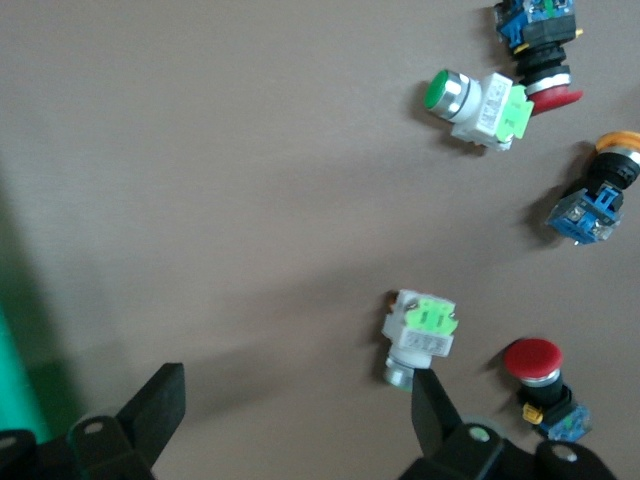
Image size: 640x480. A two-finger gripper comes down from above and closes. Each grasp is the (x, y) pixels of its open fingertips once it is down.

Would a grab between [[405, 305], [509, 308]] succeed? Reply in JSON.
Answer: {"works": false, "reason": "finger_hits_object"}

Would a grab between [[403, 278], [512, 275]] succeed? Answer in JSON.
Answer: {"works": false, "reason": "finger_hits_object"}

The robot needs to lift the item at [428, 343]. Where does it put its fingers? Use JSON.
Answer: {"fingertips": [[353, 327], [464, 328]]}

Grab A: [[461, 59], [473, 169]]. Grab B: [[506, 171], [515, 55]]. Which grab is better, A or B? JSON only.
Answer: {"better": "A", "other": "slips"}

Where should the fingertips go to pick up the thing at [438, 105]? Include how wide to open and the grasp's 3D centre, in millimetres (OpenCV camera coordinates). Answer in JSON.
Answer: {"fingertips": [[452, 151], [482, 67]], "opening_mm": 59, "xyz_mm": [96, -90, 257]}

